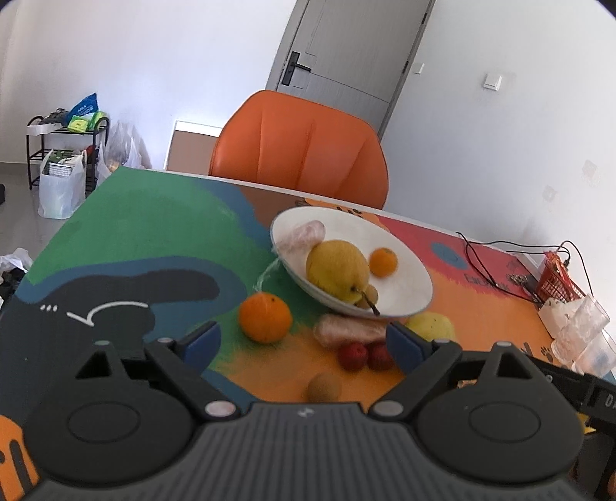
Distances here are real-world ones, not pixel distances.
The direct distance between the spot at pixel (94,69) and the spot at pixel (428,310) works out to 2.134m.
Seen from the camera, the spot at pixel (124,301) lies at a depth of 0.209m.
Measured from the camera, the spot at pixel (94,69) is 1.148m away.
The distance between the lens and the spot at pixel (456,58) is 1.153m.
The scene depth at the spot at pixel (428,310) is 0.349m.
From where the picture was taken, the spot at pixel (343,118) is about 0.745m away.
